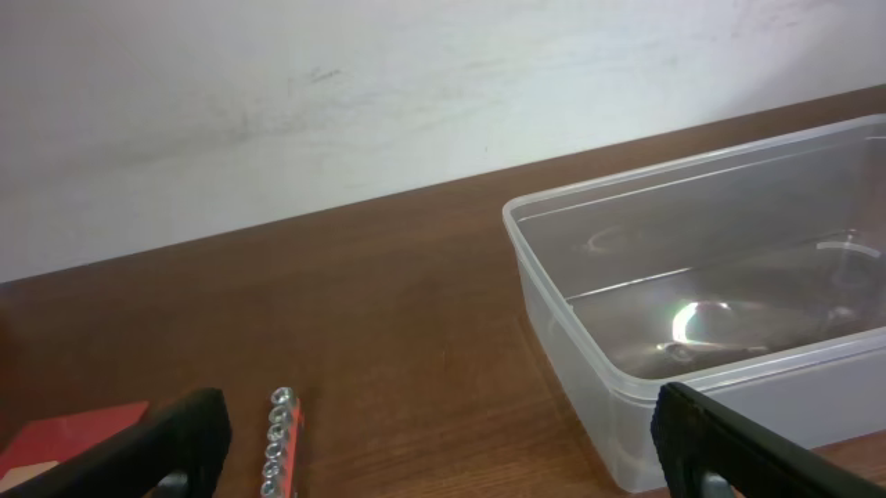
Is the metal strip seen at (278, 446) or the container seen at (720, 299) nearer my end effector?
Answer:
metal strip
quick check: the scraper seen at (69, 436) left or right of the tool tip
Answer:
left
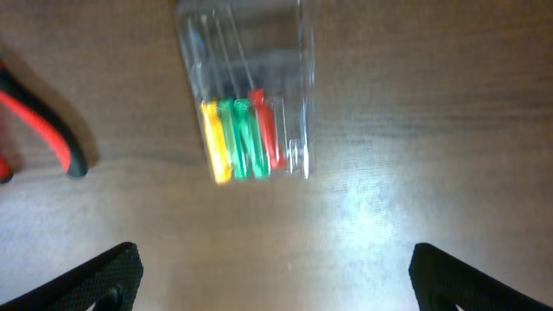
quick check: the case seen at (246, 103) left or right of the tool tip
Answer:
left
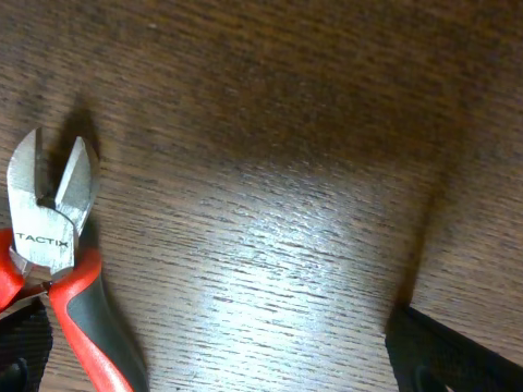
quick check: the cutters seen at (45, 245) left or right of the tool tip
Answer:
left
